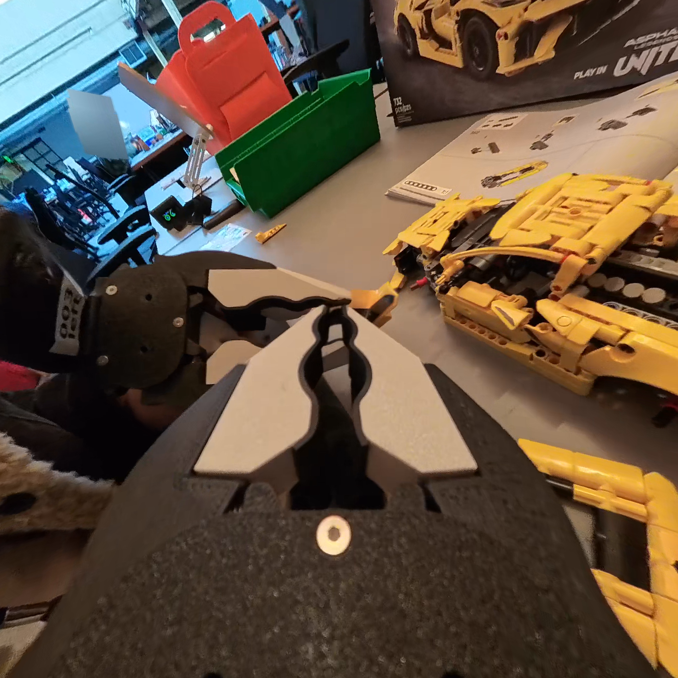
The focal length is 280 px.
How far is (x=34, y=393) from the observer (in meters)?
0.238

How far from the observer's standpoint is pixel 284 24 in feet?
8.625

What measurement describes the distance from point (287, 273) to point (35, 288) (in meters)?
0.109

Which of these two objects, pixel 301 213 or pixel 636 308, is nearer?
pixel 636 308

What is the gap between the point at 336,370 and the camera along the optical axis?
246mm

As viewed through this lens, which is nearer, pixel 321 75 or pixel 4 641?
pixel 4 641

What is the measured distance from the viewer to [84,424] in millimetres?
210

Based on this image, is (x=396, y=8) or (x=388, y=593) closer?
(x=388, y=593)

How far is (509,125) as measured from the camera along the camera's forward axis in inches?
14.60

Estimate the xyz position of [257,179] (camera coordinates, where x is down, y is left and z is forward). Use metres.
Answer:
(-0.267, 0.137, 0.477)

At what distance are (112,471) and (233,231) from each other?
1.582 feet

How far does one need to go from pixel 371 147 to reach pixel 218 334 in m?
0.527

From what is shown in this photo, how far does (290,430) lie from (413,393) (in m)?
0.037

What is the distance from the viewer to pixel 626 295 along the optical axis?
0.148 m

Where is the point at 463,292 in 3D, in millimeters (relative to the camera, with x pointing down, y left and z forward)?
(-31, -84, 193)

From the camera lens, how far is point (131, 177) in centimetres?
246.0

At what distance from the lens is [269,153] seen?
46.2 centimetres

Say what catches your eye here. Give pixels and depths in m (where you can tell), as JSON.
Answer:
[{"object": "counter", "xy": [330, 235], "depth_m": 0.399}, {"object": "car", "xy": [550, 293]}, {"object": "green bin", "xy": [304, 161], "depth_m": 0.498}]
